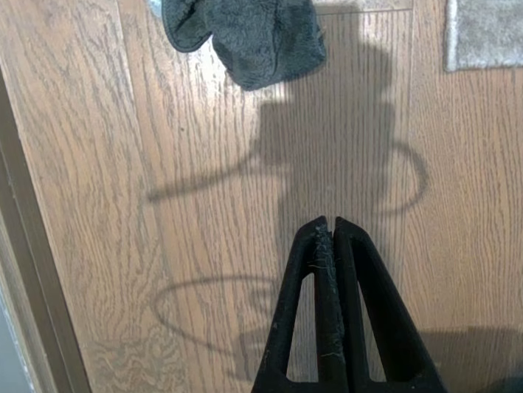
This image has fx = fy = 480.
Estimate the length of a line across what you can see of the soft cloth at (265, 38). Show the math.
Actual size ≈ 12.9 cm
Edge pixels: (168, 38), (321, 38)
Size in the image = 321 − 168 = 153 px
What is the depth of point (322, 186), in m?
0.479
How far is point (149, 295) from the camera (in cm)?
53.0
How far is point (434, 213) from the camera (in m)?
0.490
